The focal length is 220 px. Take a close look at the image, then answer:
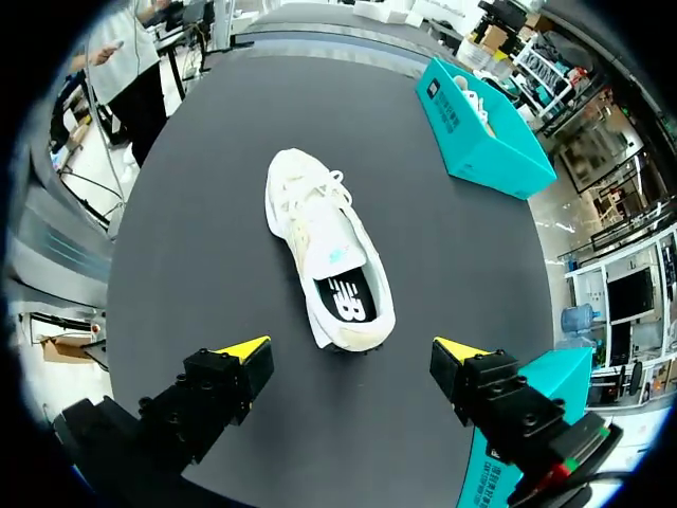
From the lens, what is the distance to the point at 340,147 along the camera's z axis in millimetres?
375

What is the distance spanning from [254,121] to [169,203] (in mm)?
232

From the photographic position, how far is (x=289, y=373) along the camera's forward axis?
0.835 ft

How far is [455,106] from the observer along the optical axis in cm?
36.3

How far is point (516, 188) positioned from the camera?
0.44 meters

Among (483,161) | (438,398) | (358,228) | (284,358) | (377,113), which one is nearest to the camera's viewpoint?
(358,228)

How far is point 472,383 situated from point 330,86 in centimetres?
62.3

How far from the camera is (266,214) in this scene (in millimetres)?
307

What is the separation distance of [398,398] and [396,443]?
8.4 cm

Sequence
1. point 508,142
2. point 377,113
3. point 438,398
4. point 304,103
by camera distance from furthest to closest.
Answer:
point 508,142
point 377,113
point 304,103
point 438,398

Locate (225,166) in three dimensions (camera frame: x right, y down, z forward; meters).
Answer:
(-0.220, -0.162, 0.313)

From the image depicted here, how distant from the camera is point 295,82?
418mm

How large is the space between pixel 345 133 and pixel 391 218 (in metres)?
0.20

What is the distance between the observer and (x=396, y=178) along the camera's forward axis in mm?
382

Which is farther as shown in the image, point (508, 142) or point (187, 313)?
point (508, 142)

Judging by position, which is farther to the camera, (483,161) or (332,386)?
(483,161)

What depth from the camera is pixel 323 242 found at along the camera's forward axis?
0.713ft

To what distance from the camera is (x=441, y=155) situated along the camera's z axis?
0.44 m

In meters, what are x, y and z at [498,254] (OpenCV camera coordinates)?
(0.306, -0.013, 0.397)

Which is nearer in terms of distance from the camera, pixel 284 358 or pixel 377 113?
pixel 284 358

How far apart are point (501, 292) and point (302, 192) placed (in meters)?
0.41

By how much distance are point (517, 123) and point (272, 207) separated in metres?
0.73

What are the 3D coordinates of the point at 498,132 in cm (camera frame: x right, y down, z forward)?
(48.6, -42.8, 53.4)
